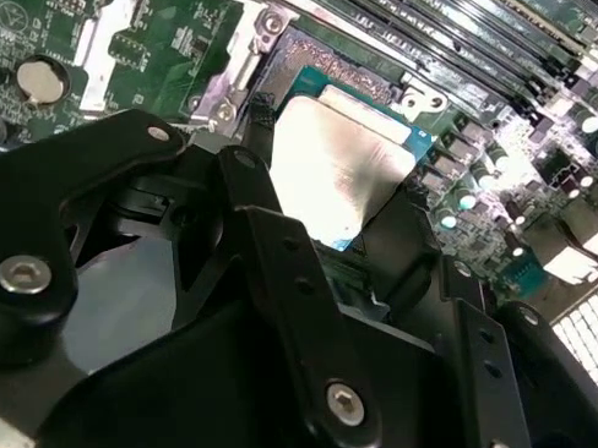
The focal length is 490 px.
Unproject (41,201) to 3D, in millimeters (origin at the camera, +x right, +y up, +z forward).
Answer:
(-39, 3, 72)

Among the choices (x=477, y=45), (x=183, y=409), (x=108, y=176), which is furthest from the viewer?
(x=477, y=45)

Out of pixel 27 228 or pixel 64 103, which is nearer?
pixel 27 228

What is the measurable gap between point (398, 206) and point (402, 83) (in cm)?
8.8

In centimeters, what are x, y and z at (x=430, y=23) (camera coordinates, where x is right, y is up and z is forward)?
(5.4, 8.2, 19.6)

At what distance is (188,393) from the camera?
0.205ft

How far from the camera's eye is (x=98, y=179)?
0.08m

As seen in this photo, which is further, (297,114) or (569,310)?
(569,310)

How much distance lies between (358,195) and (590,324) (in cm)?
16.4

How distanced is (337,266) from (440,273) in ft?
0.54

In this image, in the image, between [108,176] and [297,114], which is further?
[297,114]

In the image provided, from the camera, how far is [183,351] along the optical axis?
67 millimetres

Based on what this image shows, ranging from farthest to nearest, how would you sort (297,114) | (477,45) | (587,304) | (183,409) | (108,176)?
(587,304) → (477,45) → (297,114) → (108,176) → (183,409)

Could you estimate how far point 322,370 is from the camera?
65 millimetres

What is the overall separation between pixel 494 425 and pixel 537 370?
0.119 ft

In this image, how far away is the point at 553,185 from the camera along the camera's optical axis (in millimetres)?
237

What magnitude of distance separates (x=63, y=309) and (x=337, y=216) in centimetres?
10.6

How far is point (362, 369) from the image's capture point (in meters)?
0.07

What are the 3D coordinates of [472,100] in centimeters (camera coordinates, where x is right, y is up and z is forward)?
(7.9, 5.6, 22.0)

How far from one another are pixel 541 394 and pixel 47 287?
93 mm

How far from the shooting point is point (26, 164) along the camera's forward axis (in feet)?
0.25

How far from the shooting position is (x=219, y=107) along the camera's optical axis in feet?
0.70

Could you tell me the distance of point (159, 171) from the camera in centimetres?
9.9
